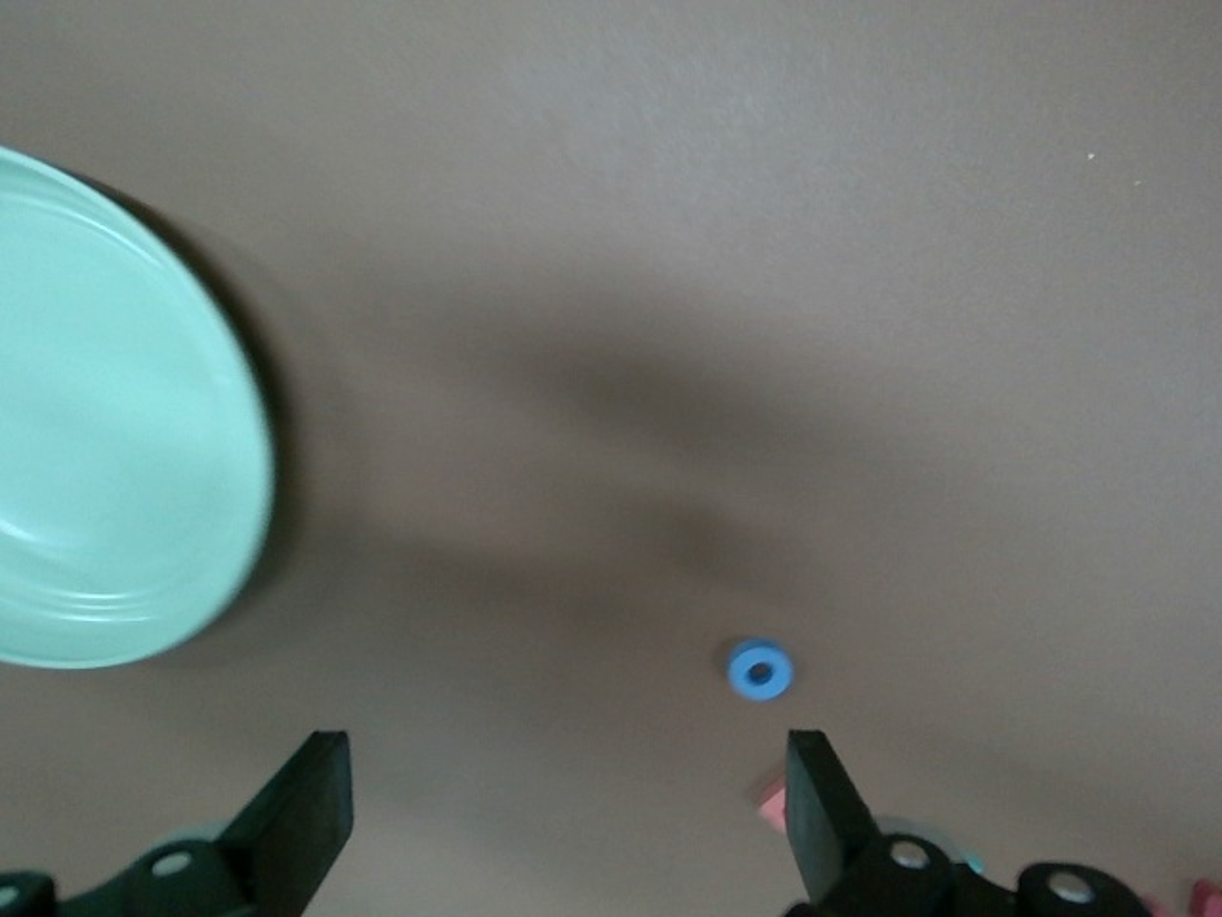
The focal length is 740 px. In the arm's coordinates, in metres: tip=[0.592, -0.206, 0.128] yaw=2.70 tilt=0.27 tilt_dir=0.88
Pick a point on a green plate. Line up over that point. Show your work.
Green plate: pixel (96, 421)
Going straight down, the gripper lands at: (612, 505)
Offset right in the image ≈ -0.204 m
Offset up in the image ≈ 0.038 m
Image right, in the arm's axes = (cos(yaw), sin(yaw)) = (cos(2.70), sin(2.70)) = (-0.904, 0.427)
Image up, in the arm's axes = (-sin(yaw), cos(yaw)) = (-0.427, -0.904)
Move = offset right × image right + offset up × image up = -0.204 × (-0.904, 0.427) + 0.038 × (-0.427, -0.904) = (0.168, -0.121) m
New position = tip + move = (0.592, -0.206) + (0.168, -0.121) = (0.760, -0.327) m
Length of the move = √(0.168² + (-0.121)²) = 0.207 m
Lined up to begin with (within 0.02 m)? 0.207 ≥ 0.02, so no
